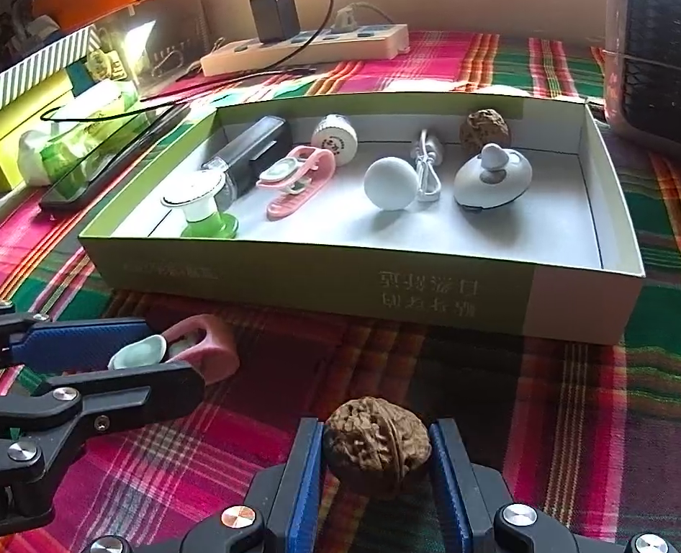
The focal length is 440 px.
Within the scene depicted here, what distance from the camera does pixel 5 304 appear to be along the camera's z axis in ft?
0.483

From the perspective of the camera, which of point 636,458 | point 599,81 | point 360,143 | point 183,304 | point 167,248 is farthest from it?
point 599,81

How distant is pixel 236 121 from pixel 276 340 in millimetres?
185

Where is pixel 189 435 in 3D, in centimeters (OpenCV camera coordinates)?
(-5.5, 5.6, 14.6)

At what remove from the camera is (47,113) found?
402mm

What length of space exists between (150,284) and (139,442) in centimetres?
7.8

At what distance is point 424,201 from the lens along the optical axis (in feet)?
0.709

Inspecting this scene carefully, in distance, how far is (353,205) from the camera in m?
0.225

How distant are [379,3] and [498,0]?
0.159m

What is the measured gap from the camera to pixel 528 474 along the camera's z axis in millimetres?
114

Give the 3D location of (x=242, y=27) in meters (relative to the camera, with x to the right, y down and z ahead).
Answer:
(-0.159, -0.397, 0.615)

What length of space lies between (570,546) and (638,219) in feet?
0.609

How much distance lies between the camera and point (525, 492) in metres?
0.110

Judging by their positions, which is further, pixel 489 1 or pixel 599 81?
pixel 489 1

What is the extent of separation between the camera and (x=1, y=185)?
0.413 metres

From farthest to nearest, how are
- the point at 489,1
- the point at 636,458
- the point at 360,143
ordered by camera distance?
the point at 489,1 > the point at 360,143 > the point at 636,458

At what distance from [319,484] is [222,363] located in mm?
67

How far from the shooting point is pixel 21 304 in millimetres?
235

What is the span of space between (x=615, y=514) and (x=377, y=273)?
109 mm

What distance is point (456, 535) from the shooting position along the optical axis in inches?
2.83

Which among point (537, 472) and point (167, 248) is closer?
point (537, 472)

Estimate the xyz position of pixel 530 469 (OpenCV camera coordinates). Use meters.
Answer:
(0.057, 0.057, 0.115)

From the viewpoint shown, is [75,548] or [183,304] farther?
[183,304]
